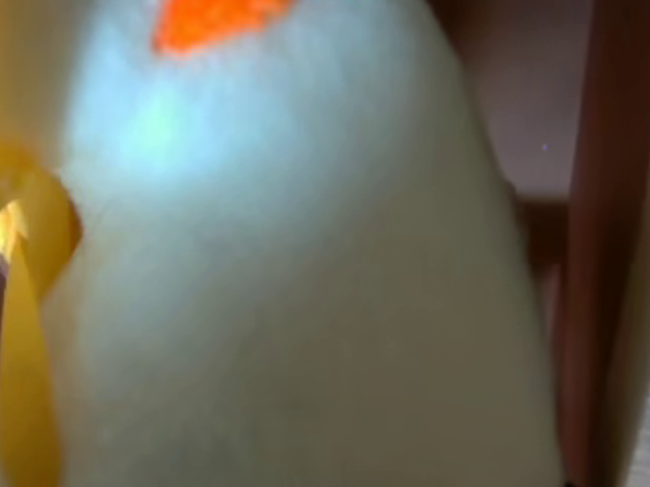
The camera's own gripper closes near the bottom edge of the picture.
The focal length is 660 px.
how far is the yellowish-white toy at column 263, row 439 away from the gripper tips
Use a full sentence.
Measured at the fingertips, my distance to the yellowish-white toy at column 263, row 439 is 1.5 inches.
